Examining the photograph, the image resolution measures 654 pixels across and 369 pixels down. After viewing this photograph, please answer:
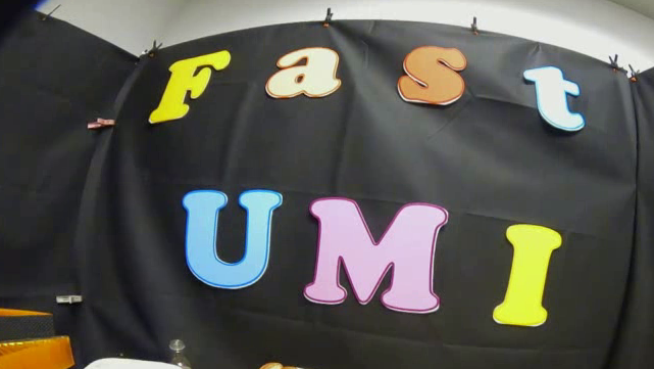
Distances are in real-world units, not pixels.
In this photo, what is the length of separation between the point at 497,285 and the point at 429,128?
1.674 ft

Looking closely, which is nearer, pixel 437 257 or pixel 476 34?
pixel 437 257

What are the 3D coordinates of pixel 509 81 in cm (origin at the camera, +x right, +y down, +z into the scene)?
(52.8, -40.4, 87.2)

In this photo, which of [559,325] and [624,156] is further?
[624,156]

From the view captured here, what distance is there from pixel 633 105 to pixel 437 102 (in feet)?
2.40

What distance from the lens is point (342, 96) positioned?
95.9 cm

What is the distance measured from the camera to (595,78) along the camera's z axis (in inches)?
32.52

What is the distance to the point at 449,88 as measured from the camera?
2.977 ft

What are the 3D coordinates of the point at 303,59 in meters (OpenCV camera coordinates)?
(-0.100, -0.488, 1.051)

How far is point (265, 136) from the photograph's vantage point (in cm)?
97.4

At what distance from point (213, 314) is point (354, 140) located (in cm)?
69.4

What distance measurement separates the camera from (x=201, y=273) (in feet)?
2.91

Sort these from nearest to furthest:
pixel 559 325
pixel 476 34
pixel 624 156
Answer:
pixel 559 325, pixel 624 156, pixel 476 34

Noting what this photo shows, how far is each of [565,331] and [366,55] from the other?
1100 mm

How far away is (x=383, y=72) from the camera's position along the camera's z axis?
0.95m

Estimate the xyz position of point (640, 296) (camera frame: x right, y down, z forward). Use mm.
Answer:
(850, 287, 540)

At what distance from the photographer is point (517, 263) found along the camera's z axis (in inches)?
27.65

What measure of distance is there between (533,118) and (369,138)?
0.49 meters

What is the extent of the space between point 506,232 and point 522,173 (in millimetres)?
196

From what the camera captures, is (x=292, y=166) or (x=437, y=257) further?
(x=292, y=166)

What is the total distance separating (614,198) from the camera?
0.69m

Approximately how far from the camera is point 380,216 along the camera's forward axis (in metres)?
0.83

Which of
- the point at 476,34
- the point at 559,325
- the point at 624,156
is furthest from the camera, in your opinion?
the point at 476,34
